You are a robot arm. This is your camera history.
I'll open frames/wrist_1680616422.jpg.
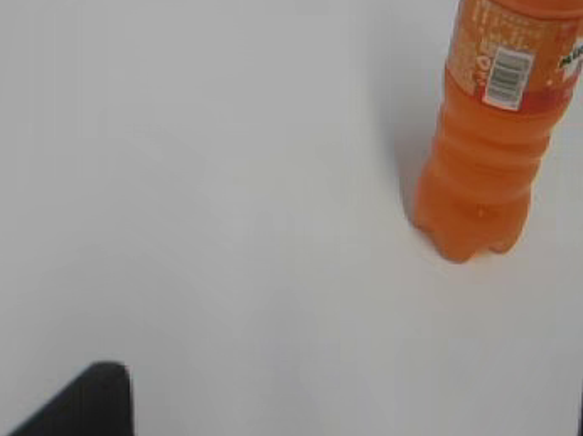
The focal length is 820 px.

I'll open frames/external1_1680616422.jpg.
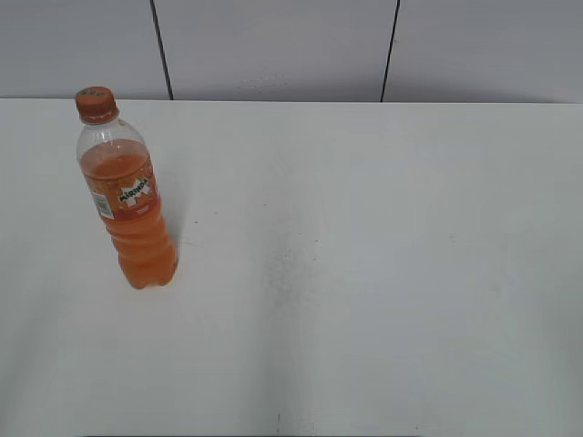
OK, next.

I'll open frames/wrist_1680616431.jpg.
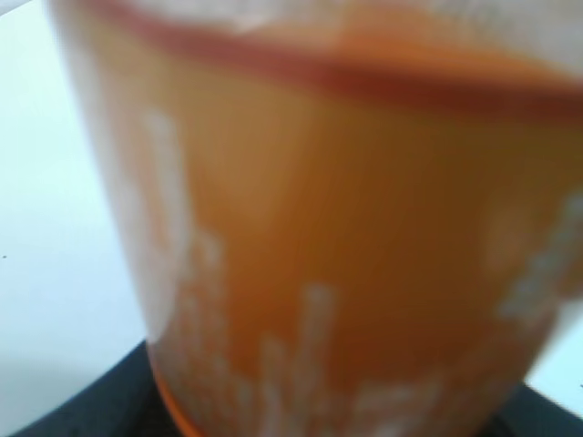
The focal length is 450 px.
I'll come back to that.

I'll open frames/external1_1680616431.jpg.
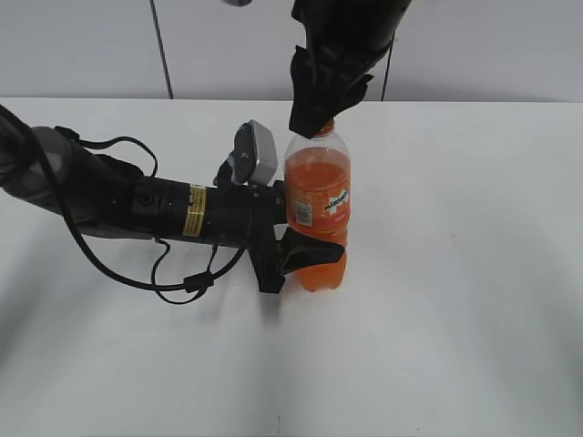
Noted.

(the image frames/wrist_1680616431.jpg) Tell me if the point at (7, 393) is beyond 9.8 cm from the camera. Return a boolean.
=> true
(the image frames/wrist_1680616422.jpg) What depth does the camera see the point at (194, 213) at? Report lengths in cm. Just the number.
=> 38.5
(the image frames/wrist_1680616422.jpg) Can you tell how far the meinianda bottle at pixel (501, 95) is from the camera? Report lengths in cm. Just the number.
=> 30.5
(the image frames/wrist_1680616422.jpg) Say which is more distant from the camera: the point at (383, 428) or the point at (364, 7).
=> point at (364, 7)
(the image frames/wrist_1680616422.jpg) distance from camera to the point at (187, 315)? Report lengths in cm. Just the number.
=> 34.9
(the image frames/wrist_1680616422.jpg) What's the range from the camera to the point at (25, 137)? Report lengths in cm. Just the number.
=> 41.2
